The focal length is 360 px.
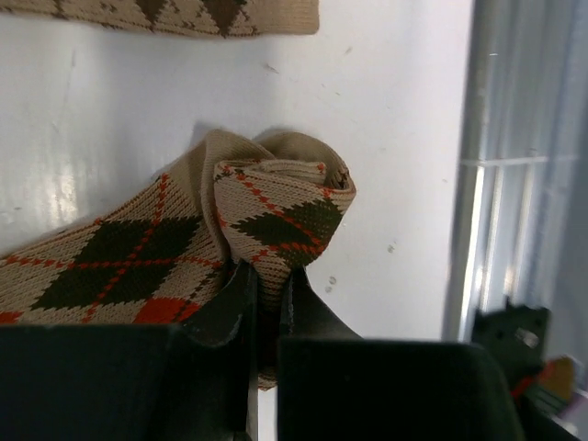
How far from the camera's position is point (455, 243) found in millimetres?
221

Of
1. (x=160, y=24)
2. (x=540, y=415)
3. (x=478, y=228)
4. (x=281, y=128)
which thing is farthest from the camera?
(x=540, y=415)

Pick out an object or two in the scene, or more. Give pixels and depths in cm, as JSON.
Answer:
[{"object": "red-orange diamond sock", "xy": [137, 266], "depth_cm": 14.0}, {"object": "metal rail", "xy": [497, 184], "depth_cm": 22.1}]

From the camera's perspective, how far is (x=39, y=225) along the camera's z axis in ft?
0.426

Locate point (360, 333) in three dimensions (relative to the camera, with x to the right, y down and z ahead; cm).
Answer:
(3.9, 6.3, 20.4)

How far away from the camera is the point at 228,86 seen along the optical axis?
147mm

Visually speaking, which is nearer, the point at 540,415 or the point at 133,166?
the point at 133,166

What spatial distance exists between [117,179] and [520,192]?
234 mm

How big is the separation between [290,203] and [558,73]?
0.693ft

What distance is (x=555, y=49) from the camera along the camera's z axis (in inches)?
8.51

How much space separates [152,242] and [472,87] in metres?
0.186

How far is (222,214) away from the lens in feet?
0.433

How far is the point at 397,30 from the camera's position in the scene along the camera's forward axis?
0.173m

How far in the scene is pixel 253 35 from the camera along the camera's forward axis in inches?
5.21

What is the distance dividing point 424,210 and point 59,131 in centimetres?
17.8

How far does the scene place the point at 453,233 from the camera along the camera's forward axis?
218mm

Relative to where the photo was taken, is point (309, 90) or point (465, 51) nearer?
point (309, 90)

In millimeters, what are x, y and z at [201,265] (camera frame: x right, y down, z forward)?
(-37, 18, 147)
